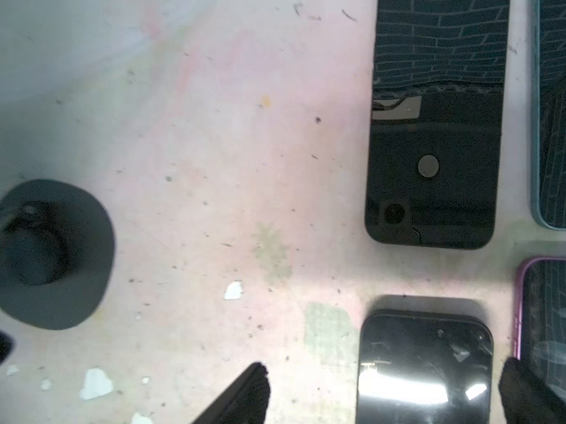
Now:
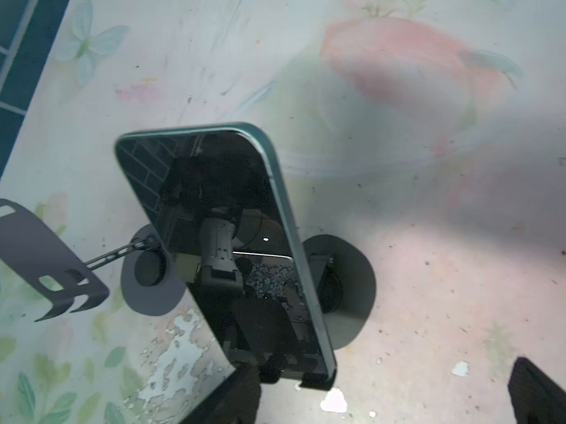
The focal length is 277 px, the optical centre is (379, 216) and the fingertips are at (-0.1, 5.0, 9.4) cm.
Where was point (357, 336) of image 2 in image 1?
[105, 295]
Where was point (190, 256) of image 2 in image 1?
out of view
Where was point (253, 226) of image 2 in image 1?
out of view
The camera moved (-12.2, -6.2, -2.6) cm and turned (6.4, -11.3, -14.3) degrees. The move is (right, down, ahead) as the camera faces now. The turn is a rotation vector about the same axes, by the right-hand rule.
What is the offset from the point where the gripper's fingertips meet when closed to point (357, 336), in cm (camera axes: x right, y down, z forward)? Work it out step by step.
Same point in image 1: (105, 295)
Lens distortion: small
Corrected for the turn = (105, 295) rotated by (-6.4, 11.3, 14.3) degrees = (179, 258)
Disparity in x = 179 − 357 = -178 px
Pixels from centre = 179 − 379 = -200 px
Depth = (focal length × move right − pixels from centre × move ahead) ÷ disparity = (277 × (-12.2) − (-200) × (-2.6)) ÷ (-178) = (-3379.4 − 520) ÷ (-178) = -3899.4 ÷ (-178) = 21.9 cm
Right of the camera ≈ -1.8 cm
Down from the camera ≈ 8.9 cm
Offset = (right, down, depth) − fingertips = (-1.8, 8.9, 21.9) − (-0.1, 5.0, 9.4) = (-1.7, 3.9, 12.5) cm
Between the fingers? no
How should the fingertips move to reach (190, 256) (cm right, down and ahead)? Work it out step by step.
Same point in image 1: out of view, so can't triangulate
Depth ≈ 13.6 cm
Right of the camera ≈ -9.3 cm
Down from the camera ≈ 1.8 cm
Offset = (right, down, depth) − fingertips = (-9.3, 1.8, 13.6) − (-0.1, 5.0, 9.4) = (-9.2, -3.2, 4.2) cm
Between the fingers? no
